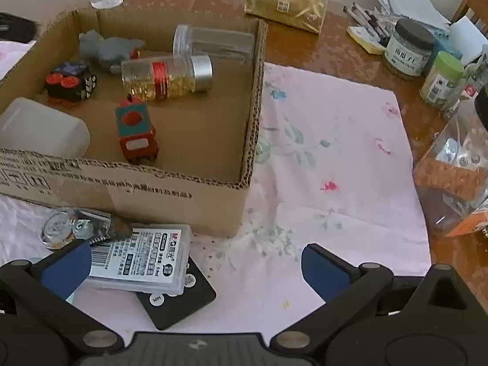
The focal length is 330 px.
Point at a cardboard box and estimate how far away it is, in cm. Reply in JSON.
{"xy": [197, 183], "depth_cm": 20.4}
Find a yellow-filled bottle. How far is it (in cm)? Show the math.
Position in the image: (168, 76)
Edges: (123, 82), (212, 73)
Span in pixels = √((212 − 123)² + (82 − 73)²) = 89 px
Real span ≈ 9.1 cm
Depth = focal length × real span / span in pixels = 330 × 9.1 / 89 = 33.7 cm
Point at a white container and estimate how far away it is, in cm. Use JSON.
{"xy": [29, 126], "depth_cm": 26.4}
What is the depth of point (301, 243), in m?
0.263
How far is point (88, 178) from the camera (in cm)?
22.1
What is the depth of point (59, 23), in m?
0.351
